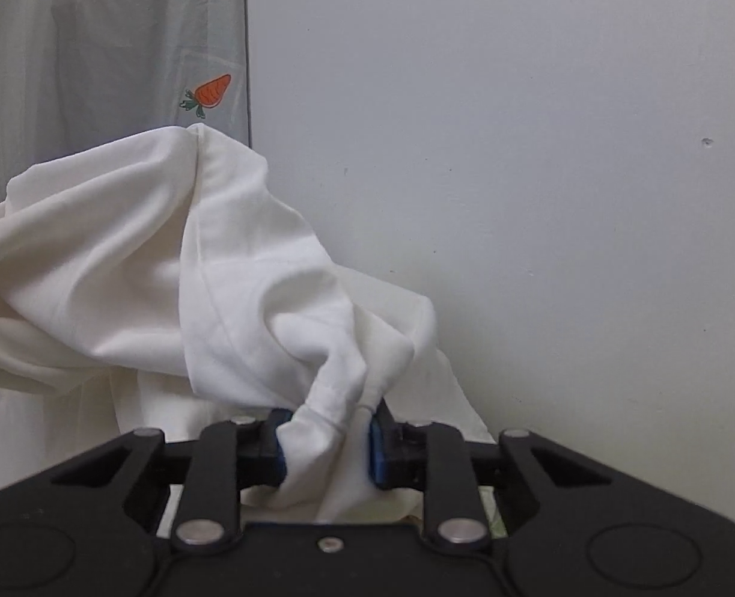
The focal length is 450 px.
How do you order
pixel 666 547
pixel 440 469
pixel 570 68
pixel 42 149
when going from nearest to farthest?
pixel 666 547 < pixel 440 469 < pixel 570 68 < pixel 42 149

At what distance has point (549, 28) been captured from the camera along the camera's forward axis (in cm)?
21.6

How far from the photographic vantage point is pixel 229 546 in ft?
0.171

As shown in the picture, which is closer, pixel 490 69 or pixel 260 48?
pixel 490 69

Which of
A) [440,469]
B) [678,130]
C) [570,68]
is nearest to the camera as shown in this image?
[440,469]

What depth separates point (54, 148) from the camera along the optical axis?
374 millimetres

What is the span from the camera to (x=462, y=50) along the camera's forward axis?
0.263 m

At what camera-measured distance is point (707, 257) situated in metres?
0.201

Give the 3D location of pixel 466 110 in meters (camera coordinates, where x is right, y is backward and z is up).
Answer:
(0.068, -0.278, 0.125)

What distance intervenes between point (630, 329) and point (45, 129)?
541mm

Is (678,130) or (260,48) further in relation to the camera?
(260,48)

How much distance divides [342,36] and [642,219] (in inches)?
10.53

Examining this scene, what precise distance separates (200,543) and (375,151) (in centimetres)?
32.9

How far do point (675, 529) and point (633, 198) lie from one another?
0.224 metres

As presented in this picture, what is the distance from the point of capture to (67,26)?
317mm

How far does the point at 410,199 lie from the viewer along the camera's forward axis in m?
0.336

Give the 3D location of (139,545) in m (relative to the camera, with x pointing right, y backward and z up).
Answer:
(-0.030, -0.048, -0.034)

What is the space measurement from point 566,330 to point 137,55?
1.611 feet

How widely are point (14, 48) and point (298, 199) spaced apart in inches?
13.31

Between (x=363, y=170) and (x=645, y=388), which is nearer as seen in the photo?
(x=645, y=388)

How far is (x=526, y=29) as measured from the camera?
22.7 centimetres

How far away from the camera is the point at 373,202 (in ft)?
1.191

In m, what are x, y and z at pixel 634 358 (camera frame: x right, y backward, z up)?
(0.174, -0.253, -0.039)
